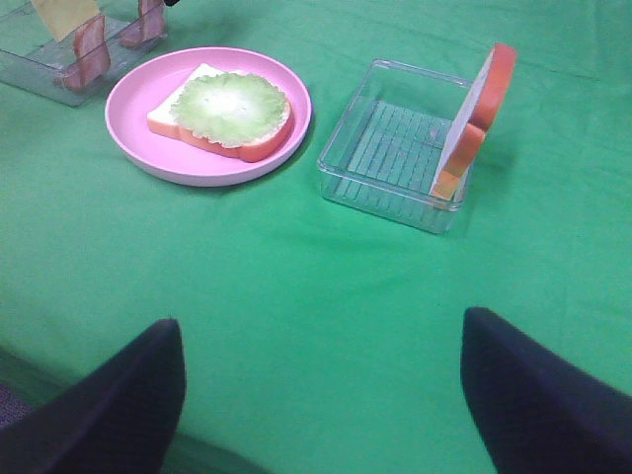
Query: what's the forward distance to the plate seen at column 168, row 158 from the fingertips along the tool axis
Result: That'd be 38.1 centimetres.
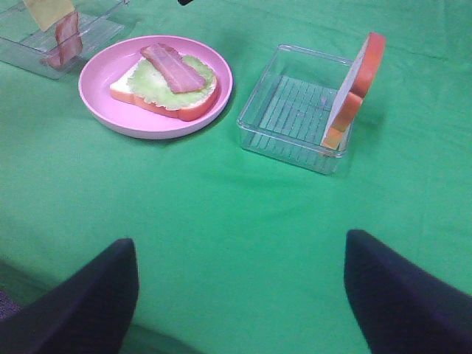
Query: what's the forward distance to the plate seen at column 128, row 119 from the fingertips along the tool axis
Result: That'd be 37.9 centimetres.
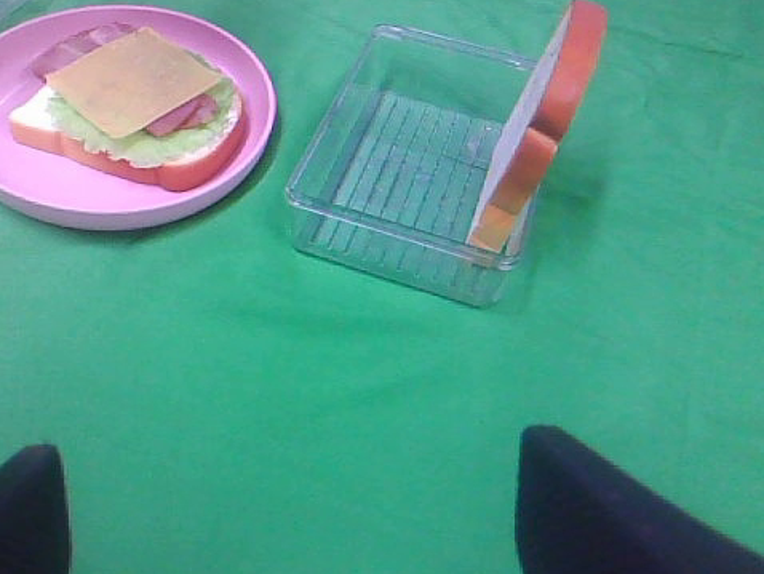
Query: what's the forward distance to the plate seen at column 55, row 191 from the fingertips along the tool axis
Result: That'd be 37.7 centimetres.
